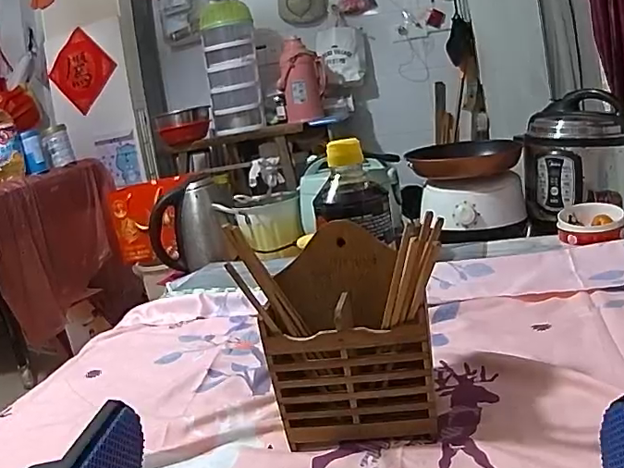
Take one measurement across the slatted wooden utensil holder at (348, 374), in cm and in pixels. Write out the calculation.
True span ~ 20.1 cm
Opposite edges: (333, 224), (357, 440)
Span in the image = sqrt((357 - 333)**2 + (440 - 224)**2) = 217 px
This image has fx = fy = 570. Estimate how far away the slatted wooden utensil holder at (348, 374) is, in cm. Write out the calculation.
Distance from the camera = focal length * true span / span in the image = 570 * 20.1 / 217 = 52.8 cm
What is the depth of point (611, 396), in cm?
49.0
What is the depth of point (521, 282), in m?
0.799
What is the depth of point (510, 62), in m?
2.410
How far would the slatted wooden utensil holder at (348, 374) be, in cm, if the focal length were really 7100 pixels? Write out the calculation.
Distance from the camera = focal length * true span / span in the image = 7100 * 20.1 / 217 = 657.6 cm
